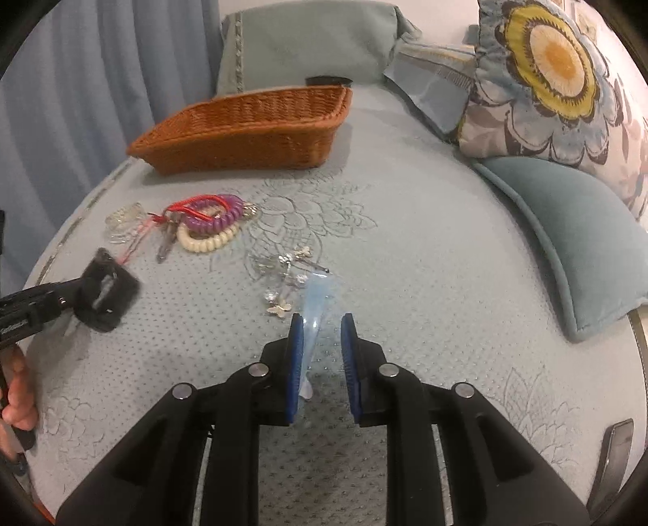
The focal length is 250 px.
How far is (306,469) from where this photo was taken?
0.294 feet

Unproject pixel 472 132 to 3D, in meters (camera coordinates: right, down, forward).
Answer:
(0.206, -0.181, 0.265)

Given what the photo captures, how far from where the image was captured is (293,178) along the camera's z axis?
0.25 metres

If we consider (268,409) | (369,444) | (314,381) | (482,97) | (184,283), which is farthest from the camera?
(482,97)

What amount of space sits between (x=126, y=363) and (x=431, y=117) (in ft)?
1.87

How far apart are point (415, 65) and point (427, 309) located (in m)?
0.76

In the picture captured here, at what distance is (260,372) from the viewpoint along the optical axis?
0.07 meters

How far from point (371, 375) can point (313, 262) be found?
0.347 ft

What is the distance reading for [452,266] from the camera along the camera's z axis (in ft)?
0.57

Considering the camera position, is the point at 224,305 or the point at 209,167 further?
the point at 209,167

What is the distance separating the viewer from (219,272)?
16.8cm

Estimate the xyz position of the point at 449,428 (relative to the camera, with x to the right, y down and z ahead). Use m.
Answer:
(0.038, 0.050, 0.056)

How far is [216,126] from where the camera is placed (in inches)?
14.07

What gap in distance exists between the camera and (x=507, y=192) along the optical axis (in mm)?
238

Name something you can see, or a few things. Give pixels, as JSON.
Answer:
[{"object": "red cord", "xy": [182, 208]}, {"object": "plain teal cushion", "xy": [567, 235]}, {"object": "cream coil band", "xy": [207, 241]}, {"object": "purple coil band", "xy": [215, 213]}]

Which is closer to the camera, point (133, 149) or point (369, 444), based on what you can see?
point (369, 444)

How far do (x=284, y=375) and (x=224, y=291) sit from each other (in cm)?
9.9

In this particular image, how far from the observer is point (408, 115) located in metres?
0.47
